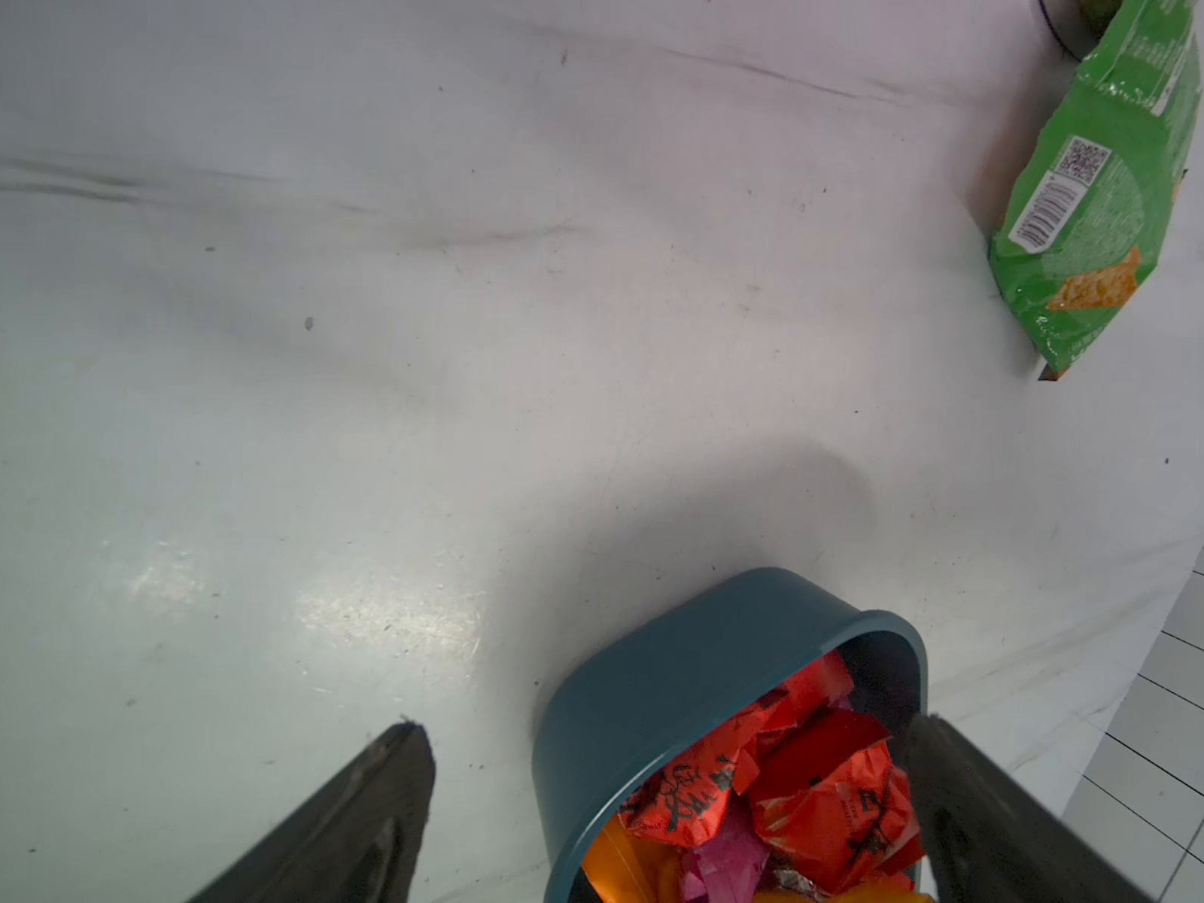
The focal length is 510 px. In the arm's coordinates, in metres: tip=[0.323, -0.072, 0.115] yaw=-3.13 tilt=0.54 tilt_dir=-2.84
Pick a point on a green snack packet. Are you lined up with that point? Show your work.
Green snack packet: pixel (1077, 242)
Spot straight below the gripper: (502, 527)
Error right in the picture ≈ 0.243 m
Error up in the picture ≈ 0.088 m
Picture right, in the arm's axes = (cos(yaw), sin(yaw)) = (cos(-3.13), sin(-3.13)) = (-1.000, -0.012)
Picture up, in the arm's axes = (-sin(yaw), cos(yaw)) = (0.012, -1.000)
Move = error right × picture right + error up × picture up = 0.243 × (-1.000, -0.012) + 0.088 × (0.012, -1.000) = (-0.242, -0.091) m
Target = tip + move = (0.323, -0.072) + (-0.242, -0.091) = (0.081, -0.163) m
Distance to move = √((-0.242)² + (-0.091)²) = 0.259 m
Lined up (within 0.02 m)? 0.259 ≥ 0.02, so no
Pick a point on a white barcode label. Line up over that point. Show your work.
White barcode label: pixel (1062, 190)
Spot straight below the gripper: (502, 527)
Error right in the picture ≈ 0.233 m
Error up in the picture ≈ 0.108 m
Picture right, in the arm's axes = (cos(yaw), sin(yaw)) = (cos(-3.13), sin(-3.13)) = (-1.000, -0.012)
Picture up, in the arm's axes = (-sin(yaw), cos(yaw)) = (0.012, -1.000)
Move = error right × picture right + error up × picture up = 0.233 × (-1.000, -0.012) + 0.108 × (0.012, -1.000) = (-0.232, -0.111) m
Target = tip + move = (0.323, -0.072) + (-0.232, -0.111) = (0.091, -0.183) m
Distance to move = √((-0.232)² + (-0.111)²) = 0.257 m
Lined up to begin with (within 0.02 m)? 0.257 ≥ 0.02, so no
